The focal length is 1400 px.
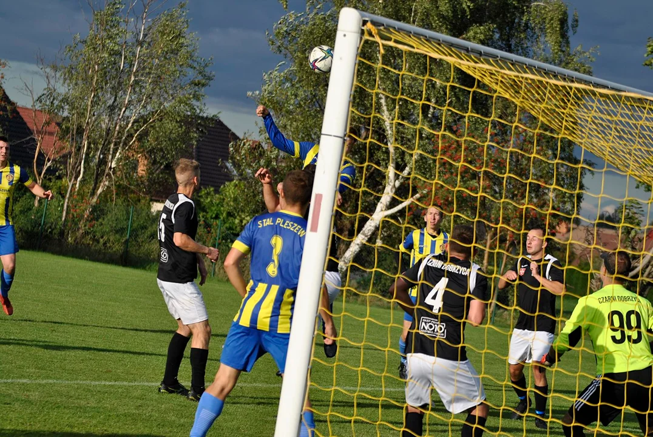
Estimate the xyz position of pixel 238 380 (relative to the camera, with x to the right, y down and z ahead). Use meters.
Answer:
(-0.86, 1.59, 13.73)

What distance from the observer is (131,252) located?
45.0 meters

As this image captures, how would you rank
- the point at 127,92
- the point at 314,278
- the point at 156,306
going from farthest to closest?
the point at 127,92
the point at 156,306
the point at 314,278

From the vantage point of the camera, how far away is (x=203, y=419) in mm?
7750

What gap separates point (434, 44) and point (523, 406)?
6.14 meters

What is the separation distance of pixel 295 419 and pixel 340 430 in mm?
3704

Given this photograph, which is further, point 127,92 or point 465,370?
point 127,92

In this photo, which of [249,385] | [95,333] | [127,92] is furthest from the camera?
[127,92]

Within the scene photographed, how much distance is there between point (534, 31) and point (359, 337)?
32.1m

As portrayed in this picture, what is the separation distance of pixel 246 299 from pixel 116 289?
20262 mm

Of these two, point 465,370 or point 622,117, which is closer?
point 465,370

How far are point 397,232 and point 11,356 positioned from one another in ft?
131

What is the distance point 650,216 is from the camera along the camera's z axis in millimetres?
11133

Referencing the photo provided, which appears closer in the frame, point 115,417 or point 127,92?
point 115,417

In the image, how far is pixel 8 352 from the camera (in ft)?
42.2

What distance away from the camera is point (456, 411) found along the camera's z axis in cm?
877

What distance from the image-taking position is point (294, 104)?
5209 cm

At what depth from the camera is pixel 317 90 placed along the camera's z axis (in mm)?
51656

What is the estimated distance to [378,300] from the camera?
43.7m

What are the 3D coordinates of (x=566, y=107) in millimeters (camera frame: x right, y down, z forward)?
(1864, -865, 10859)

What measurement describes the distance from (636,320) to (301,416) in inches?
142

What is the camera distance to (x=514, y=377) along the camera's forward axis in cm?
1417

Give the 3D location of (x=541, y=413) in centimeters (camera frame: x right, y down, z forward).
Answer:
(207, 188, 1349)
